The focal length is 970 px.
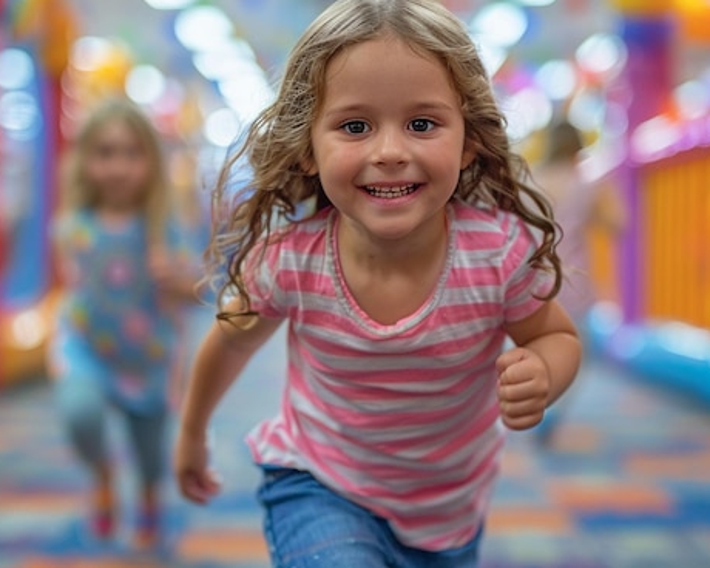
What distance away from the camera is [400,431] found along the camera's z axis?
4.01 feet

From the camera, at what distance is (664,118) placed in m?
5.34

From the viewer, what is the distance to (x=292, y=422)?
1305mm

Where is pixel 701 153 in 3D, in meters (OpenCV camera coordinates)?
(1.69, -0.64, 4.71)

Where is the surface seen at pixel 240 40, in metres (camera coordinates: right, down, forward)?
(-1.56, -3.31, 13.27)

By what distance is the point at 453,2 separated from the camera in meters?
10.7

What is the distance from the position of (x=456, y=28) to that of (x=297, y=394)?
0.51 m

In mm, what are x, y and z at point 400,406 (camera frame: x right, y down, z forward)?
(57, 153, 1211)

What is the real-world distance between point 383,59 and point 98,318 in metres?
1.51

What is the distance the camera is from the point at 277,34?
12.9m

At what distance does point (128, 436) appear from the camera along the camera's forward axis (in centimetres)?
251

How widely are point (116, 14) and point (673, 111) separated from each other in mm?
8782

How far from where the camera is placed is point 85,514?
2721 millimetres

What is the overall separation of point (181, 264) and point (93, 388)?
1.18 ft

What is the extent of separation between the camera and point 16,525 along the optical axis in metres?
2.62

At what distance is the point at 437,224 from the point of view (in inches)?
47.6

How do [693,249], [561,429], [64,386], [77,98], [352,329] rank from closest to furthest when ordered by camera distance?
[352,329] → [64,386] → [561,429] → [693,249] → [77,98]

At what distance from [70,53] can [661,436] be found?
4.44 m

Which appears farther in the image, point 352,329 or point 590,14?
point 590,14

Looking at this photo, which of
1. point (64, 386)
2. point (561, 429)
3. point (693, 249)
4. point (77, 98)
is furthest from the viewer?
point (77, 98)

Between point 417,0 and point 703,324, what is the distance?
3960 millimetres

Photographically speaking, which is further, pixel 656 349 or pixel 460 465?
pixel 656 349

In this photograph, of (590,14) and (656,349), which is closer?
(656,349)
